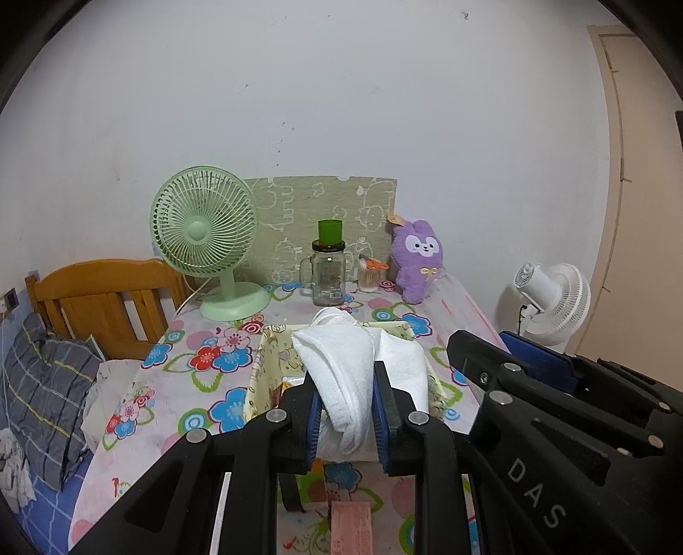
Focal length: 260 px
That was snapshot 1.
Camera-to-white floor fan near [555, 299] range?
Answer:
62.6 cm
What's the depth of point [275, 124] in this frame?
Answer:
52.1 cm
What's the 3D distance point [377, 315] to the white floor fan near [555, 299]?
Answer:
59.3 cm
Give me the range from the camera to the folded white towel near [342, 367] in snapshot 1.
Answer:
9.5 cm
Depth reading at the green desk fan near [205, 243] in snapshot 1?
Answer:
41.1 cm
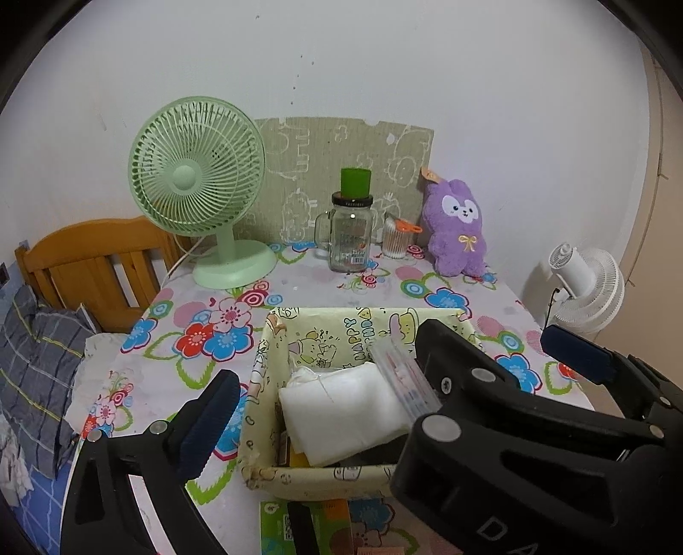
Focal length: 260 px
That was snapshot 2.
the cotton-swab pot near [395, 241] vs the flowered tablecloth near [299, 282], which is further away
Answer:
The cotton-swab pot
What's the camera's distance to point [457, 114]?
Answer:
43.8 cm
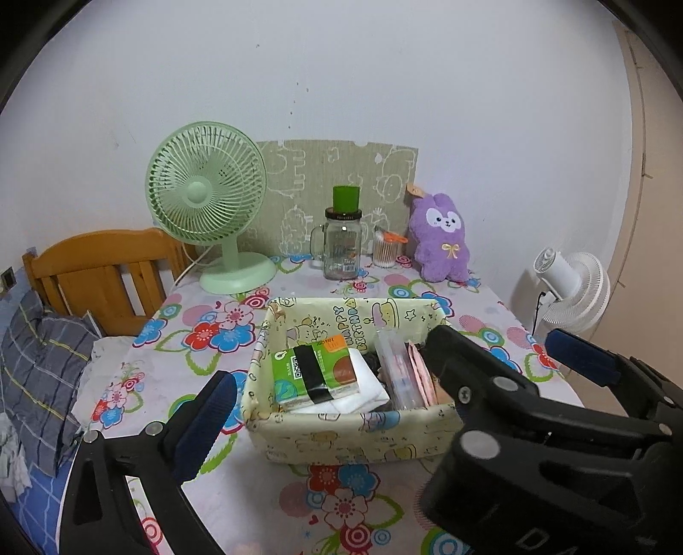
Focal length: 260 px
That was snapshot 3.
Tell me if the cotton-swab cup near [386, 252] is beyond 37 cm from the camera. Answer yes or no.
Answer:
Yes
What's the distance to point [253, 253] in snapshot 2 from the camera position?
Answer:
49.4 cm
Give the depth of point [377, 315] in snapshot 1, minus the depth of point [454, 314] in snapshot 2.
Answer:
31.0 cm
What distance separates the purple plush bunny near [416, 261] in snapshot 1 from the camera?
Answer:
60.4 cm
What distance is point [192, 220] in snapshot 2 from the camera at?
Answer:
32.2 cm
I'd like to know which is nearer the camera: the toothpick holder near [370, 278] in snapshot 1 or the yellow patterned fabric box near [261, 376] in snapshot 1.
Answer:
The yellow patterned fabric box
